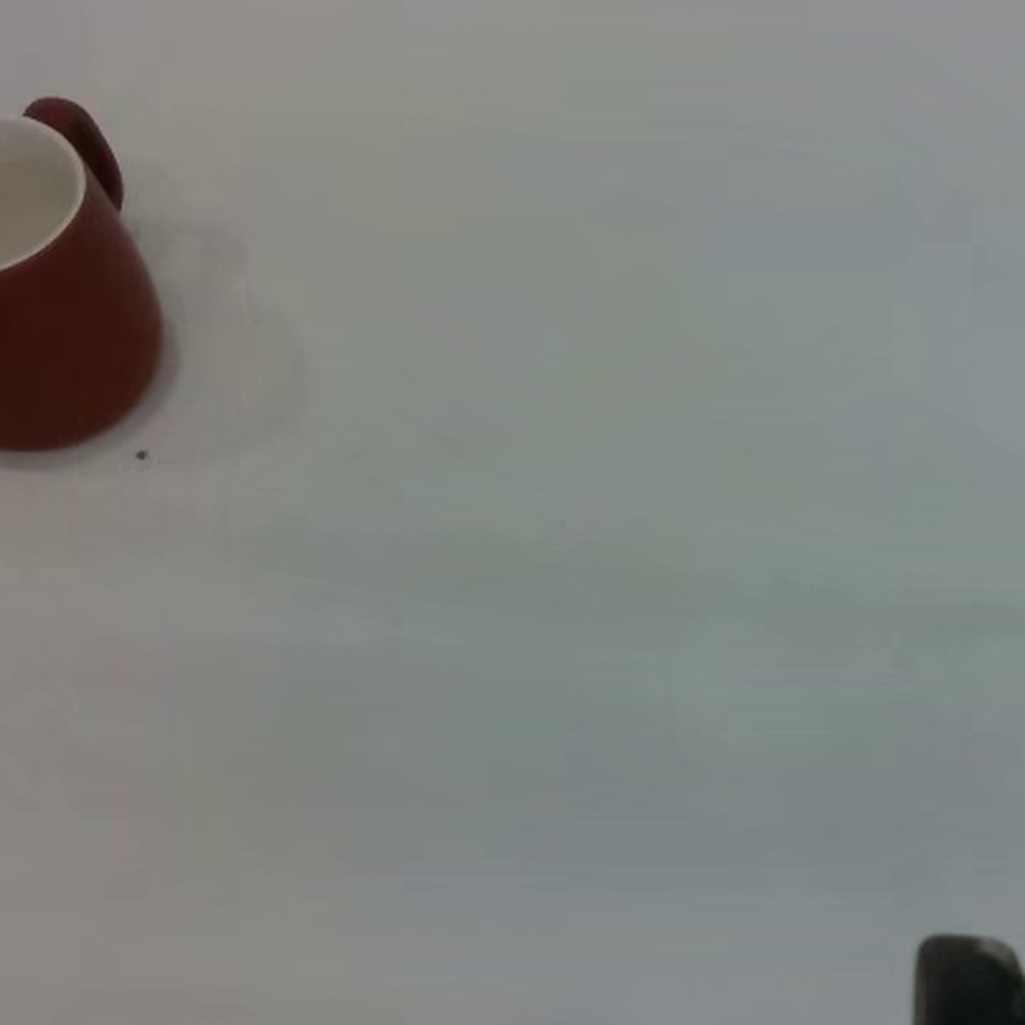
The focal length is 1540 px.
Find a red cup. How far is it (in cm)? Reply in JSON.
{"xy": [31, 318], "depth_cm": 50.4}
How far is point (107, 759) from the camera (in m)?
0.504
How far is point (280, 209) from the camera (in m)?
0.626
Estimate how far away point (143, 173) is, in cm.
63.3
